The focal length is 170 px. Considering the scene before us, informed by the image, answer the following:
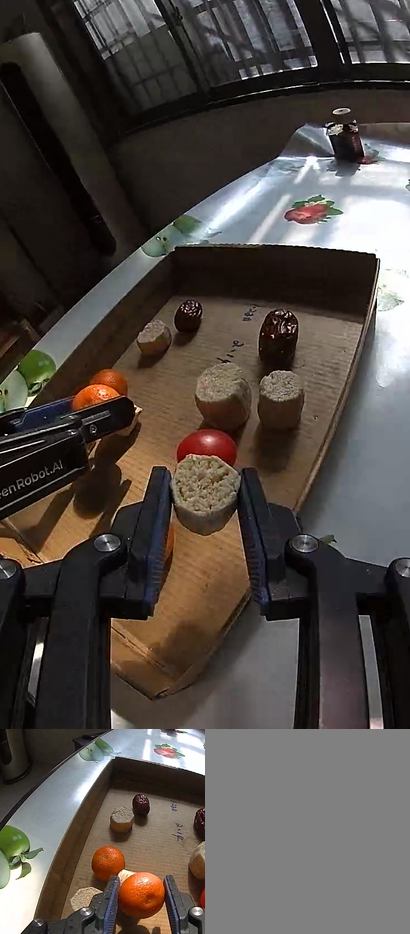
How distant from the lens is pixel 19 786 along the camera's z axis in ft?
5.072

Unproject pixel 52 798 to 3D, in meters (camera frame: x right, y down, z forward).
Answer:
(-0.069, -0.043, 0.214)

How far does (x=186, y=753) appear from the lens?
33.2cm

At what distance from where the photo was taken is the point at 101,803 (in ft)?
0.719

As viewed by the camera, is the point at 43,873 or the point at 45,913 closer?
the point at 45,913

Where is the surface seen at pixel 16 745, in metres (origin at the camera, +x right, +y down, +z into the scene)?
(-0.948, -0.859, 1.371)

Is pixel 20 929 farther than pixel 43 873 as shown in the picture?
No

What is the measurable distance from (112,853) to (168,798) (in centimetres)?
13.5

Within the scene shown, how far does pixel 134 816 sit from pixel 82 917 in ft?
0.482

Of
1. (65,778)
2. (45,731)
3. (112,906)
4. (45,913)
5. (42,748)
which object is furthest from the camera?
(42,748)

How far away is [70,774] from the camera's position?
0.792 feet

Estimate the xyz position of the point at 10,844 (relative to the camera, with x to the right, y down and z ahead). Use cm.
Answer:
(-10.8, 1.4, 17.0)

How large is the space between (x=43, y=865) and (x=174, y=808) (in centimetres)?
18.0

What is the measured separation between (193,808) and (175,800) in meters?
0.028

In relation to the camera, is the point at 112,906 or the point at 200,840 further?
the point at 200,840

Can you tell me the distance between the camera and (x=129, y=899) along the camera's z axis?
3.88 inches

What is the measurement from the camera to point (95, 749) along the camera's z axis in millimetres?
290

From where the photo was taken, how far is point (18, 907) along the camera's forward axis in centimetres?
13.6

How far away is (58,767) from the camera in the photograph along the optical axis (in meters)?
0.251

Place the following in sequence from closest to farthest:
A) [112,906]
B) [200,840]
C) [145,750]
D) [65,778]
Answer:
[112,906], [200,840], [65,778], [145,750]

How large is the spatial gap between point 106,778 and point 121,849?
10.6cm

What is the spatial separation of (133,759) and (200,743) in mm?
353

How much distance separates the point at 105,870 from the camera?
13.5cm
